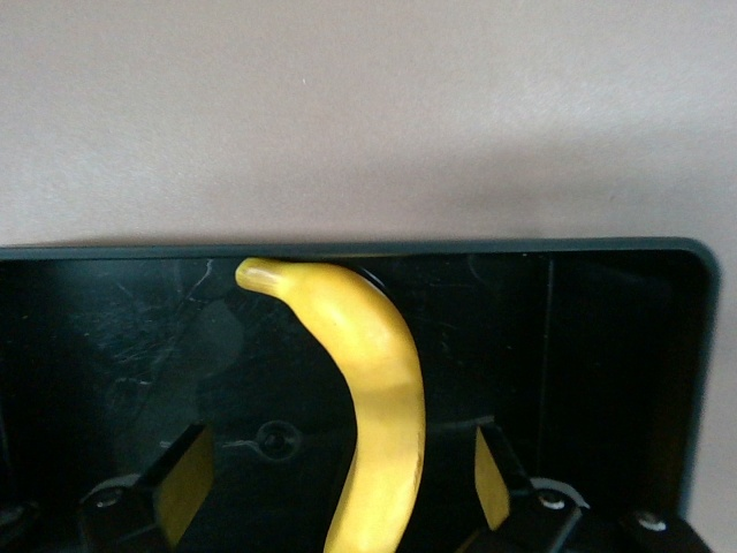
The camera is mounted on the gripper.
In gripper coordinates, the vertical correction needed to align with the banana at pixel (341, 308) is 0.05 metres up.
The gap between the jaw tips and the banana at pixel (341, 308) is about 0.06 metres.
